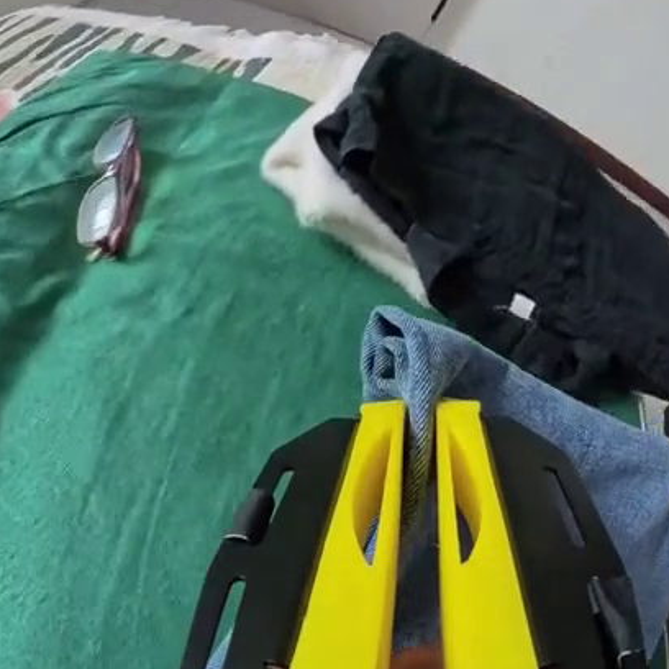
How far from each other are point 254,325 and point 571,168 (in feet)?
1.588

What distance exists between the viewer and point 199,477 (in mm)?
300

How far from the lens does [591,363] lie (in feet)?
1.457

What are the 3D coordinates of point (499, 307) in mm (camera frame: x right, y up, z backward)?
(169, 31, -459)

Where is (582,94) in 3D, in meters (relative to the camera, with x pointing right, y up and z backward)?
(1.214, 1.310, -2.034)

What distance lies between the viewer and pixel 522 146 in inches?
21.87

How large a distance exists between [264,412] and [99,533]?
5.72 inches

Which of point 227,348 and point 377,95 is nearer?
point 227,348

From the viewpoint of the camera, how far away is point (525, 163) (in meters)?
0.549

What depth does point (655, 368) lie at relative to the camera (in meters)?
0.461

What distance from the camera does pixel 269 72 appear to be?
1.963 ft

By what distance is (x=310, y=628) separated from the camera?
0.063m

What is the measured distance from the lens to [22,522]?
0.248 metres

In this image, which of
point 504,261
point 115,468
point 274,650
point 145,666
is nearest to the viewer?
point 274,650

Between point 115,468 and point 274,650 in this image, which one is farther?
point 115,468

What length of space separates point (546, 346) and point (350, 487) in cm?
42.8

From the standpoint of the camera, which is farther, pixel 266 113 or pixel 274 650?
pixel 266 113

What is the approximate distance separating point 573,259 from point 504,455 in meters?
0.493

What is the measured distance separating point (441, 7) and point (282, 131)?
1.984m

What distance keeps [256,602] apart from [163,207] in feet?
1.410

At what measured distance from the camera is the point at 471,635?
0.194 ft

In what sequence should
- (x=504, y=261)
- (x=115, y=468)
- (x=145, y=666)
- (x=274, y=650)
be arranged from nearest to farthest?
(x=274, y=650) → (x=145, y=666) → (x=115, y=468) → (x=504, y=261)

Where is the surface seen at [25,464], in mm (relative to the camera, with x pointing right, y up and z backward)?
(-212, -77, -271)
